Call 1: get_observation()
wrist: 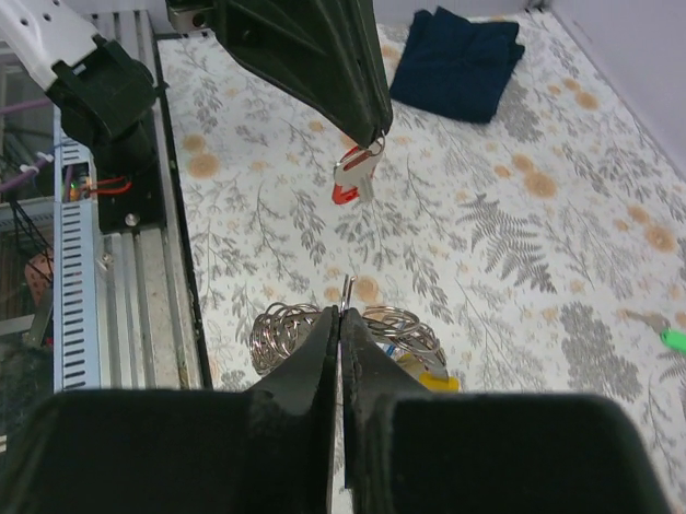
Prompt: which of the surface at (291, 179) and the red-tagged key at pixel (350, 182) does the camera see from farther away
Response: surface at (291, 179)

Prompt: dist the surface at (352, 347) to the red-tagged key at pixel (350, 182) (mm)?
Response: 103

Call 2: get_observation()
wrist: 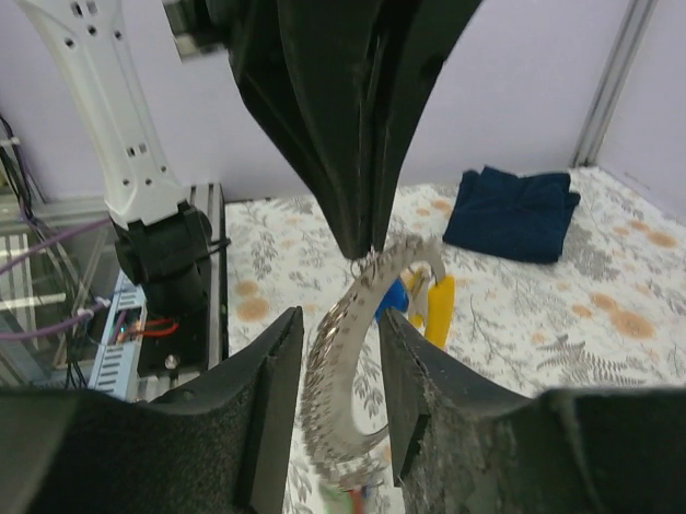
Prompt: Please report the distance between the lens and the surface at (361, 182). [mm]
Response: 137

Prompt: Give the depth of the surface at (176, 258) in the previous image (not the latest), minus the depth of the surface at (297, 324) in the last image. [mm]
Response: 345

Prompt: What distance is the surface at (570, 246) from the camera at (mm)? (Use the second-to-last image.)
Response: 544

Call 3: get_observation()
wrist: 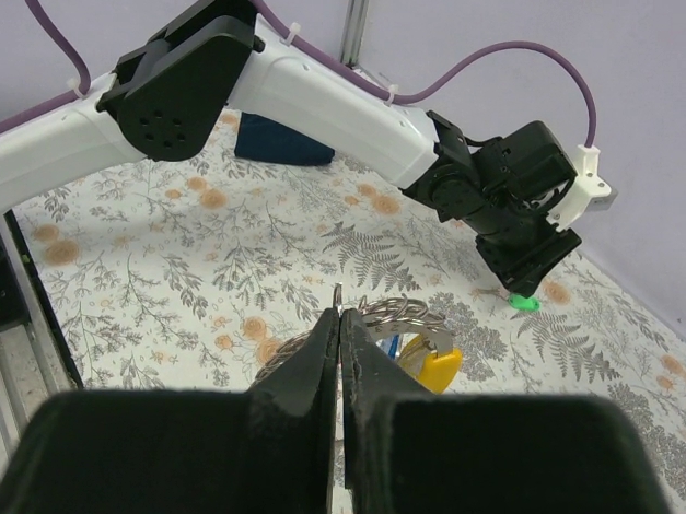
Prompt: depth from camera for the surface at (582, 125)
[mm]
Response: 655

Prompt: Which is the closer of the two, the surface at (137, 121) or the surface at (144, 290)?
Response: surface at (137, 121)

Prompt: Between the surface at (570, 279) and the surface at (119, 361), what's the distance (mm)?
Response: 631

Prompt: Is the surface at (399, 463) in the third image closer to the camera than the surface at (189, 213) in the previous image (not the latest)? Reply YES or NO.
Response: YES

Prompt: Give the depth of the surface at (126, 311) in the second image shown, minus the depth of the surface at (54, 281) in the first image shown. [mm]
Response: 71

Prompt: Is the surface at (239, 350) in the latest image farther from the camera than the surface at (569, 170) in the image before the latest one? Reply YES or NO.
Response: NO

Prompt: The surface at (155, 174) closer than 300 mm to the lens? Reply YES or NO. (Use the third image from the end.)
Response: NO

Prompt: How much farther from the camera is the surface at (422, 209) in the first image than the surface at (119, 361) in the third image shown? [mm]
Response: 93

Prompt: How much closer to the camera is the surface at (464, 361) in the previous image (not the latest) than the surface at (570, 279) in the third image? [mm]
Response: 201

